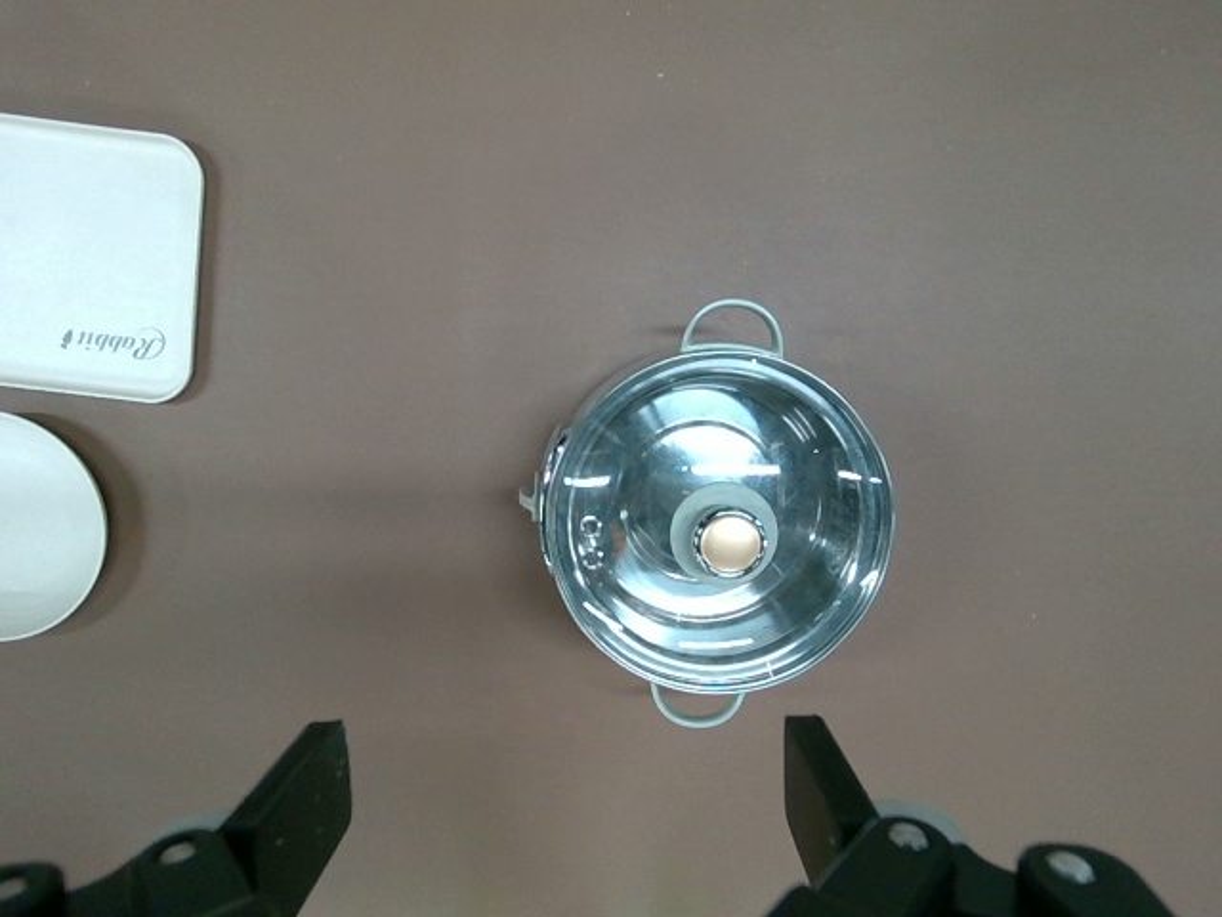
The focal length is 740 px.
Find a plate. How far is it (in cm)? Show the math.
Pixel: (52, 511)
Edges: (53, 436), (53, 627)
Size in the image = 627 - 436 = 191 px
True size ~ 16.4 cm
Depth = focal length * true size / size in the image = 740 * 16.4 / 191 = 63.5 cm
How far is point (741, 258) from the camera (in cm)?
62.0
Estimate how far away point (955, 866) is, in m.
0.099
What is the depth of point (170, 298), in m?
0.620
